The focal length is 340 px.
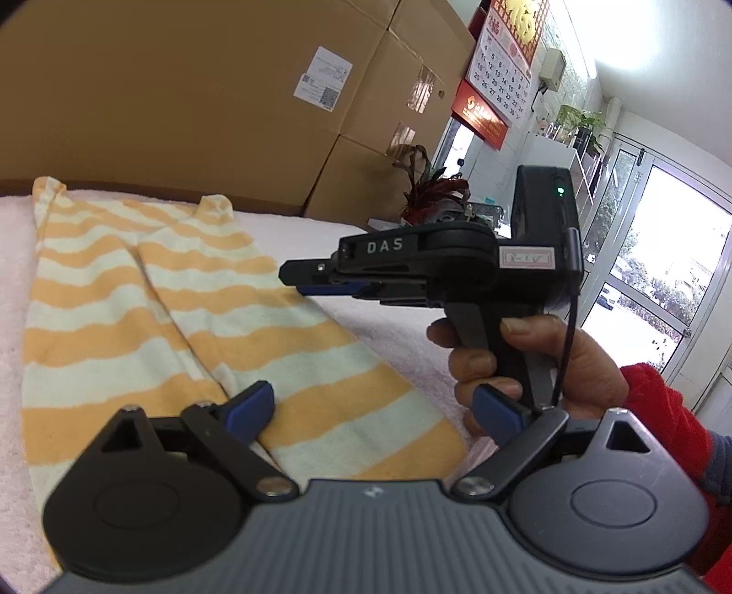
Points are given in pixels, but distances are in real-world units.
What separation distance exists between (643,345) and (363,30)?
2385 mm

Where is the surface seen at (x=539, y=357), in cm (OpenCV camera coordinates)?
(8.6, 2.8, 16.4)

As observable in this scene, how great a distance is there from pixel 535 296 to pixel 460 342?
50 mm

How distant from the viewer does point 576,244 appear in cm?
13.6

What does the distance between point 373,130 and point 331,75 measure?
15.1cm

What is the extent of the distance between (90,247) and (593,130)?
5.757 feet

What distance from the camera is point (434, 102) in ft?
2.146

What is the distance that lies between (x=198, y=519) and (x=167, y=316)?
0.514 ft

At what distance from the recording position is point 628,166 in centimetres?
167.5

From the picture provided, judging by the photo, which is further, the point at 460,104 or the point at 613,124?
the point at 613,124

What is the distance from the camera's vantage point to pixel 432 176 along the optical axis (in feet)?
2.239

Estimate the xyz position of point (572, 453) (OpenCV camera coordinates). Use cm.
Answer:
(5.1, 3.9, 7.1)

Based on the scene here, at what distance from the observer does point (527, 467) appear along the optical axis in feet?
0.215

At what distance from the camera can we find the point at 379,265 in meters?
0.166

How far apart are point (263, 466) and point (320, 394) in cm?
10.0

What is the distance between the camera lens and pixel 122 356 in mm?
128

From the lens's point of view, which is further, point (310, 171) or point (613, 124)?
point (613, 124)

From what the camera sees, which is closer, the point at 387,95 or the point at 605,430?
the point at 605,430

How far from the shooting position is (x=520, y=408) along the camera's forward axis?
9.7 cm

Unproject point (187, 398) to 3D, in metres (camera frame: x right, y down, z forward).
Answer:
(-0.083, 0.041, 0.129)

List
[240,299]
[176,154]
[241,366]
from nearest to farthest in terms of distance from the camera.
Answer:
[241,366]
[240,299]
[176,154]

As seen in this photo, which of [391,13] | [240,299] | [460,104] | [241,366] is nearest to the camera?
[241,366]

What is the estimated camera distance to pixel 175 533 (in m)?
0.042
